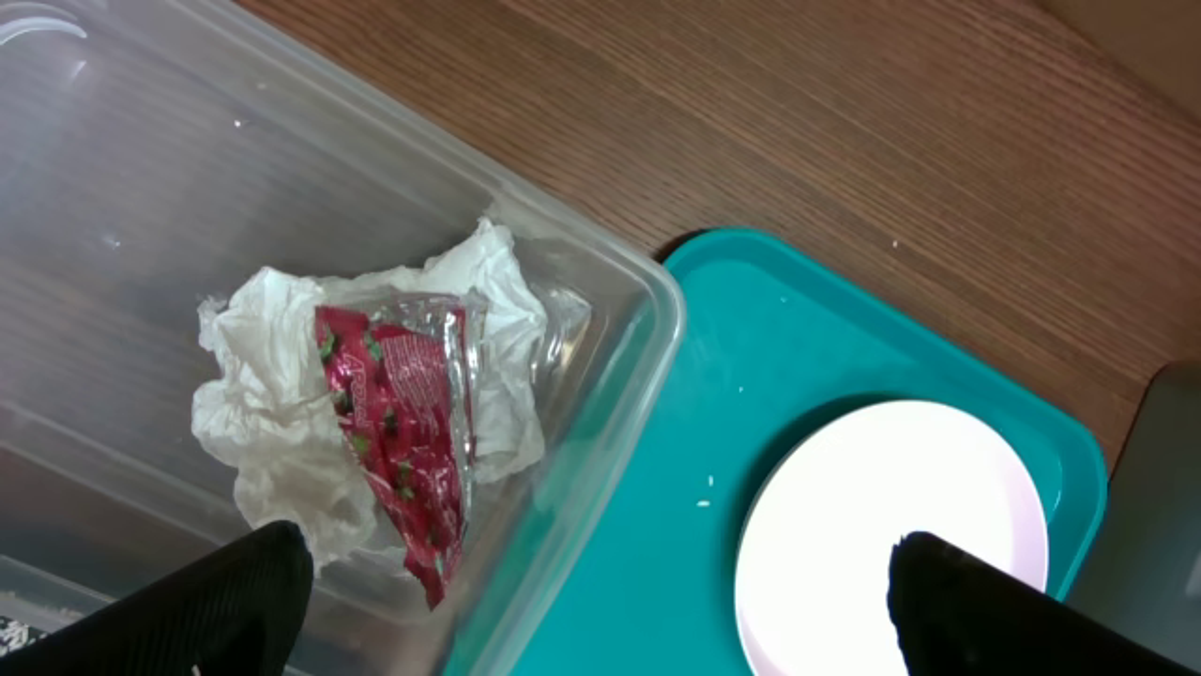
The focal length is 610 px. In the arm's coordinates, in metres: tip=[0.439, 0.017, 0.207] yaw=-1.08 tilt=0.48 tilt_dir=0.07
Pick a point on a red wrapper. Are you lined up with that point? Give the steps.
Red wrapper: at (398, 346)
Where the gripper would land: (517, 406)
Error right in the picture ≈ -0.047 m
Error up in the picture ≈ 0.027 m
Picture right, in the arm's axes = (cos(yaw), sin(yaw)) = (cos(-1.08), sin(-1.08)) = (0.471, -0.882)
Picture up, in the arm's axes = (-sin(yaw), cos(yaw)) = (0.882, 0.471)
Move = error right * picture right + error up * picture up = -0.047 * (0.471, -0.882) + 0.027 * (0.882, 0.471) = (0.002, 0.054) m
Target = tip + move = (0.439, 0.017) + (0.002, 0.054) = (0.441, 0.071) m
Length of the move = sqrt(0.002^2 + 0.054^2) = 0.054 m
Lined up (within 0.02 m)? 0.054 >= 0.02, so no
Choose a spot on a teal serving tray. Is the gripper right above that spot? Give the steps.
Teal serving tray: at (798, 350)
Where the gripper would land: (517, 406)
Error right in the picture ≈ 0.153 m
Error up in the picture ≈ 0.024 m
Picture right, in the arm's axes = (cos(yaw), sin(yaw)) = (cos(-1.08), sin(-1.08)) = (0.471, -0.882)
Picture up, in the arm's axes = (-sin(yaw), cos(yaw)) = (0.882, 0.471)
Move = error right * picture right + error up * picture up = 0.153 * (0.471, -0.882) + 0.024 * (0.882, 0.471) = (0.093, -0.124) m
Target = tip + move = (0.439, 0.017) + (0.093, -0.124) = (0.532, -0.107) m
Length of the move = sqrt(0.093^2 + (-0.124)^2) = 0.155 m
Lined up (within 0.02 m)? 0.155 >= 0.02, so no
